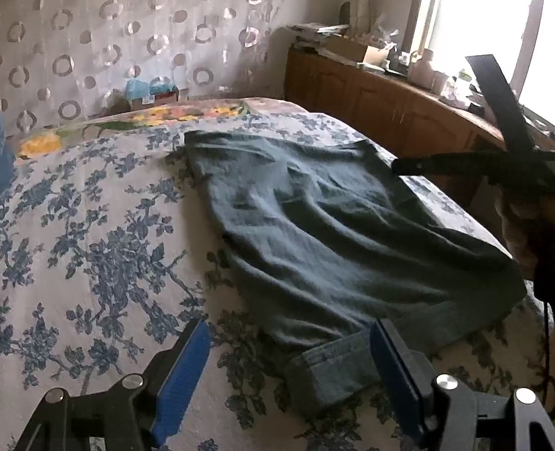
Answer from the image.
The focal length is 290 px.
- Compare the depth of the spot at (x=485, y=189) and the spot at (x=519, y=257); which is closer to the camera?
- The spot at (x=519, y=257)
- Verify: the spot at (x=428, y=335) has smaller depth from the camera than the spot at (x=321, y=211). Yes or no?
- Yes
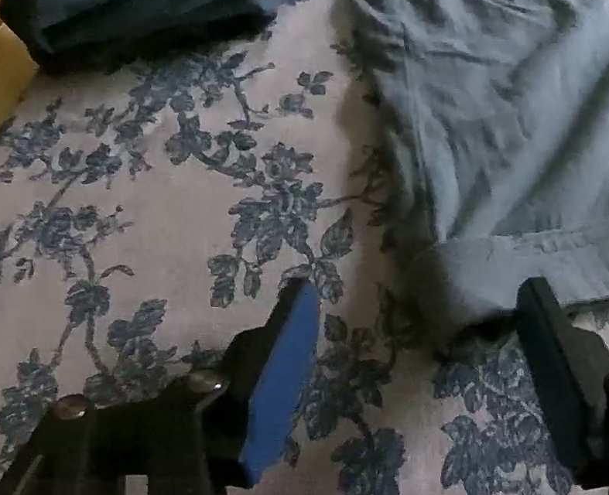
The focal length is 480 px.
- Compare the depth of the spot at (x=229, y=239) and the spot at (x=167, y=143); which is closer to the camera?
- The spot at (x=229, y=239)
- Verify: the spot at (x=184, y=134) has smaller depth from the camera than the spot at (x=291, y=369). Yes or no?
- No
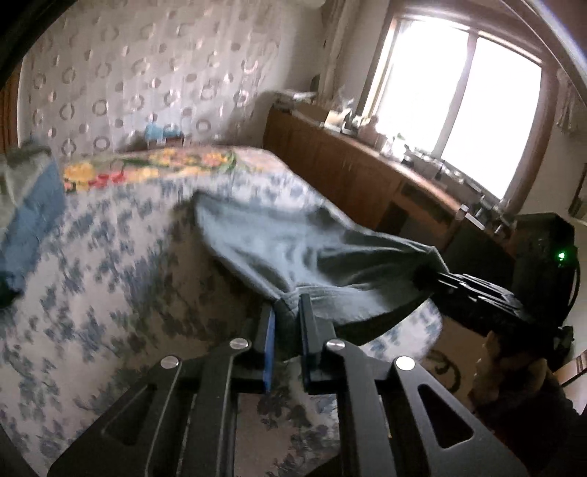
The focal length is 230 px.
- Compare the depth of the spot at (x=211, y=228) and the spot at (x=147, y=204); which is closer to the camera?
- The spot at (x=211, y=228)
- Verify: the spot at (x=383, y=104) has smaller depth from the camera than the spot at (x=115, y=378). Yes or no?
- No
